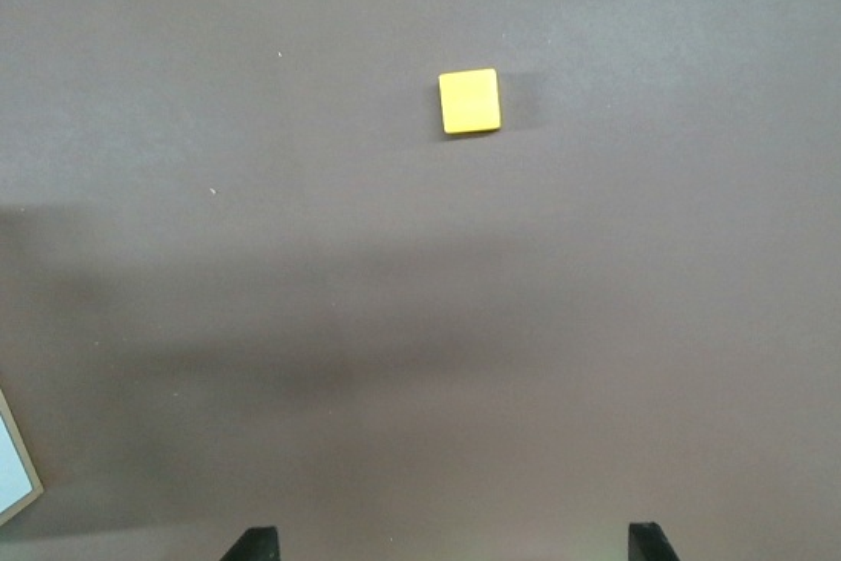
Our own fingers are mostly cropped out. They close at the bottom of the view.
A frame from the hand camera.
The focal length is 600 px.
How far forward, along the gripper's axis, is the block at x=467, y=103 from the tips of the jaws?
0.39 meters.
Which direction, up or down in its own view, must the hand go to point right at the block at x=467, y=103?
Up.
